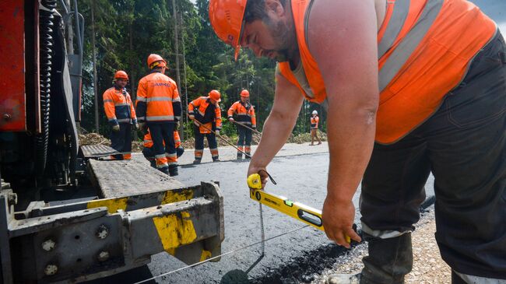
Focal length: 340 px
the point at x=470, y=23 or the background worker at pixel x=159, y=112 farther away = background worker at pixel x=159, y=112
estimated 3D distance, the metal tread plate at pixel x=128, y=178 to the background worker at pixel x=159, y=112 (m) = 2.6
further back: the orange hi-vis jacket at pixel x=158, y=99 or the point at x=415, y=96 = orange hi-vis jacket at pixel x=158, y=99
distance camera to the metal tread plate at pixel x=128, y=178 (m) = 2.4
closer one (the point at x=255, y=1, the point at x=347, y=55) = point at x=347, y=55
